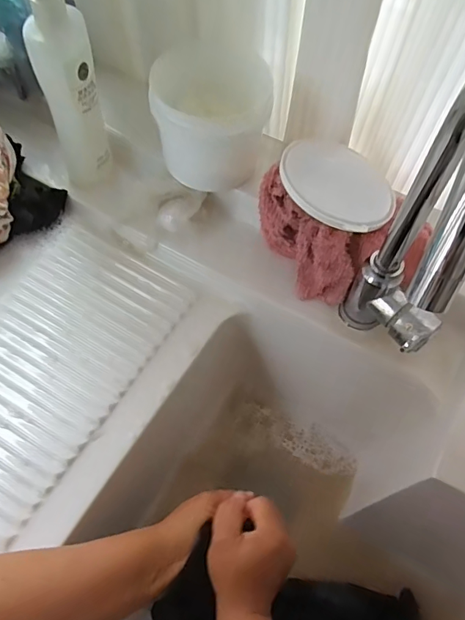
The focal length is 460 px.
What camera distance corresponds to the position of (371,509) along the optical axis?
0.510 m

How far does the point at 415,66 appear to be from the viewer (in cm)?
50.2

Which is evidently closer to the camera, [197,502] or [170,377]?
[197,502]

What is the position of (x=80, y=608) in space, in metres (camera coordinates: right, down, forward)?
(-0.118, 0.232, 0.323)

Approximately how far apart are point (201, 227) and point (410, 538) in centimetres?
44.1

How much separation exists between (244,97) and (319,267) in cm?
21.4

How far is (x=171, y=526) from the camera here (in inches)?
15.38

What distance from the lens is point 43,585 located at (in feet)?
1.034

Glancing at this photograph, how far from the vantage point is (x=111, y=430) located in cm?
44.9

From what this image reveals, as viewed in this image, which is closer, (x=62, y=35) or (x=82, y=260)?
(x=62, y=35)

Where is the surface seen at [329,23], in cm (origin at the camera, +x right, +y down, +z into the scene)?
(8.7, -25.2, 46.1)

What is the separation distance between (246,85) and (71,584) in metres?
0.526

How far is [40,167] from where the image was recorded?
62.9 cm

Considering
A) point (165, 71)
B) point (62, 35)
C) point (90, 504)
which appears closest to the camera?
point (90, 504)

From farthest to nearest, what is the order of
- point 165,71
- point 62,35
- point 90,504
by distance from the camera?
point 165,71, point 62,35, point 90,504

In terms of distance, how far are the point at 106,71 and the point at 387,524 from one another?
67.9 centimetres

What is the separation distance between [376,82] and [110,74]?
344 mm

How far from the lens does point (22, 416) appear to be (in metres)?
0.441

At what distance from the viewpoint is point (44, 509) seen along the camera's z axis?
399 millimetres

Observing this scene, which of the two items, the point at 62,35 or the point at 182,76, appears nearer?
the point at 62,35

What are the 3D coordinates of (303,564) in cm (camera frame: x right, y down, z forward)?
(8.9, 31.7, 53.2)

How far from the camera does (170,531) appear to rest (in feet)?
1.271

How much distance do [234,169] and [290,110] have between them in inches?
3.59
